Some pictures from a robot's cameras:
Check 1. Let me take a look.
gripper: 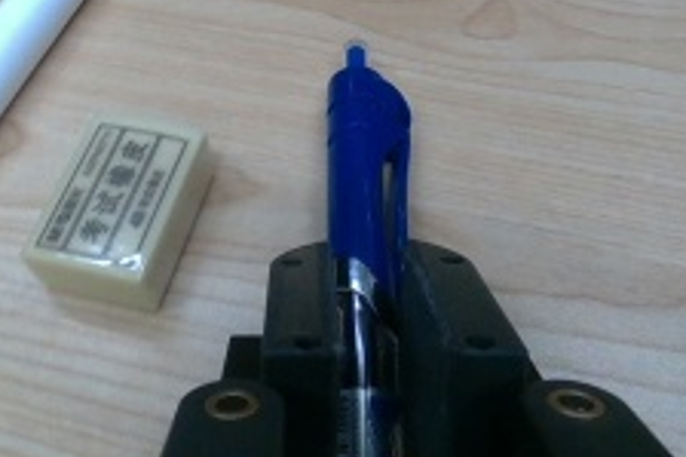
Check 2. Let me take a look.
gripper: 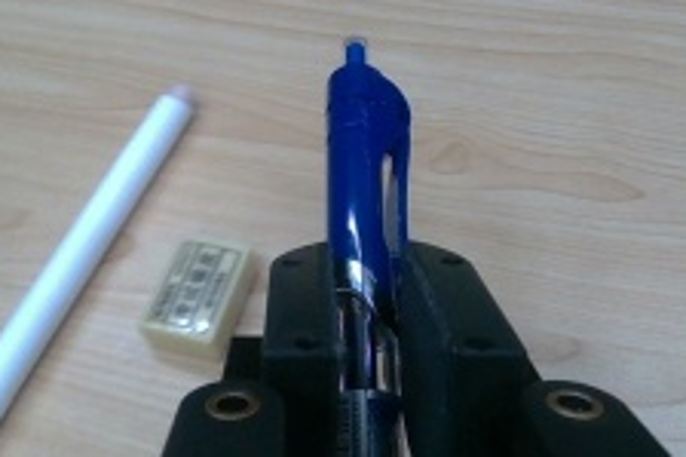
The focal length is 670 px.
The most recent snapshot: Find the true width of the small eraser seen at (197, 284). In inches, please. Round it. approx. 1 inch
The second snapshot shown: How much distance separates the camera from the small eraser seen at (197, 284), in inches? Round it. approx. 7 inches
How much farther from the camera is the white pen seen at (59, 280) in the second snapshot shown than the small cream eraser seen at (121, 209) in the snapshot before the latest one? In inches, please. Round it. 3 inches
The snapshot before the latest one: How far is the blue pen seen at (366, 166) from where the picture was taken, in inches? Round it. approx. 4 inches
